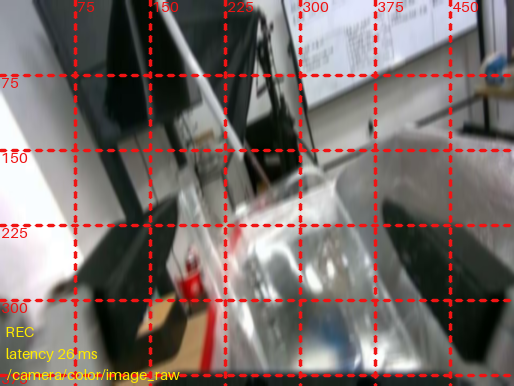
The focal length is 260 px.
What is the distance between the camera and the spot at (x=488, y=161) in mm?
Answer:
212
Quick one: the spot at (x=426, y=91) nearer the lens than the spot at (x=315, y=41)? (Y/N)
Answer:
N.
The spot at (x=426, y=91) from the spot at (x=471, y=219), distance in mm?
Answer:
2818
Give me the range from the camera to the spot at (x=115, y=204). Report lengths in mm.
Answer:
852
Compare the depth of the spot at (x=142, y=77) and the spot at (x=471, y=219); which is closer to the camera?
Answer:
spot at (x=471, y=219)
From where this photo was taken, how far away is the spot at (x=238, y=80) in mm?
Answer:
1124
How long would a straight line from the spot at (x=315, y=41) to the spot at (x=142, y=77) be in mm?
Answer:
1656
